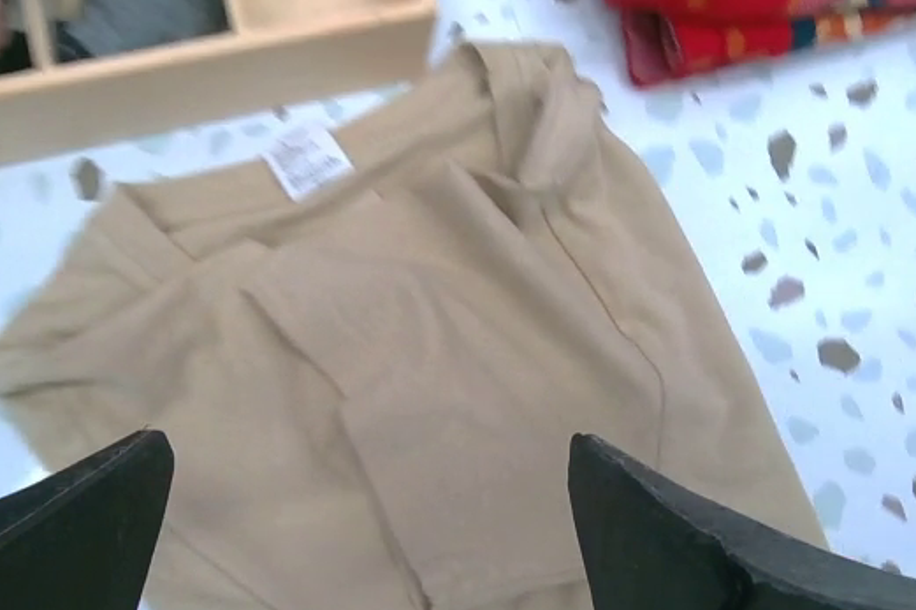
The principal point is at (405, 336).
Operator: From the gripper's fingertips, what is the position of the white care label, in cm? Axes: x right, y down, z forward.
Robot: (-3.6, -10.4, 16.1)
